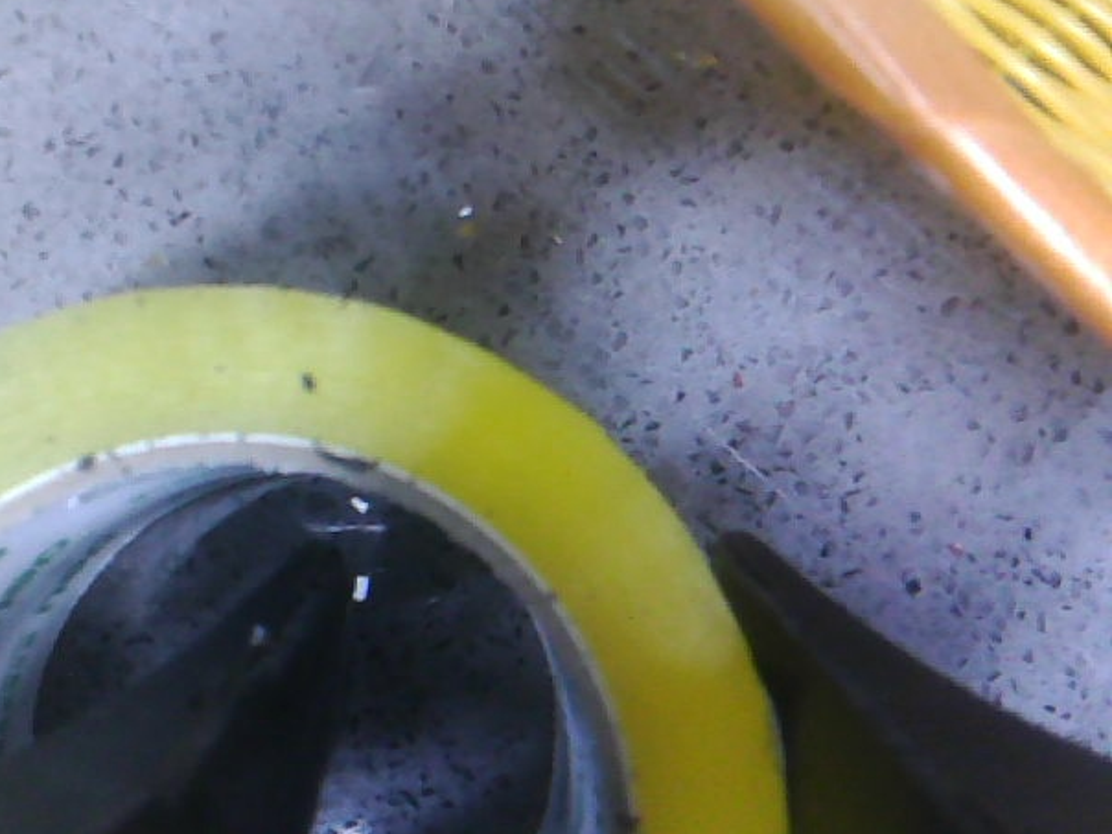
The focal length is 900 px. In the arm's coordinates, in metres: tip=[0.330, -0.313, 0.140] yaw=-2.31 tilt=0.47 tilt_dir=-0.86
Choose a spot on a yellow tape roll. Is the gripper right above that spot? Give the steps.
Yellow tape roll: pixel (120, 370)
Spot straight below the gripper: (520, 647)
Gap right in the image ≈ -0.039 m
Gap up in the image ≈ 0.029 m
Image right, in the arm's axes = (cos(yaw), sin(yaw)) = (cos(-2.31), sin(-2.31)) = (-0.674, -0.739)
Image up, in the arm's axes = (-sin(yaw), cos(yaw)) = (0.739, -0.674)
Move = gap right × image right + gap up × image up = -0.039 × (-0.674, -0.739) + 0.029 × (0.739, -0.674) = (0.048, 0.009) m
Target = tip + move = (0.330, -0.313) + (0.048, 0.009) = (0.378, -0.304) m
Distance to move = √(0.048² + 0.009²) = 0.049 m
Lined up (within 0.02 m)? 0.049 ≥ 0.02, so no
